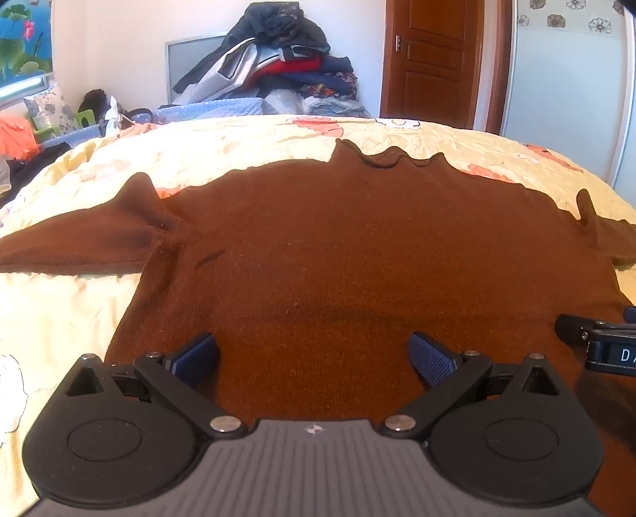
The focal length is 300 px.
Length of the straight line joining the brown wooden door at pixel [433, 60] and pixel [466, 247]?
I get 249.3 centimeters.
How far back from the lens is pixel [123, 315]?
It's about 14.5 centimeters away.
How far into the scene is the yellow floral quilt at pixel [247, 147], counting from the camera?
The depth is 39.6 centimeters.
How far into the scene is pixel [269, 326], counting from the camera?
Estimated at 15.1 centimeters.
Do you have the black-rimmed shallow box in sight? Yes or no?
No.
Estimate the distance between the camera and the brown knitted sweater at pixel [338, 247].
I'd say 20.5 centimeters.
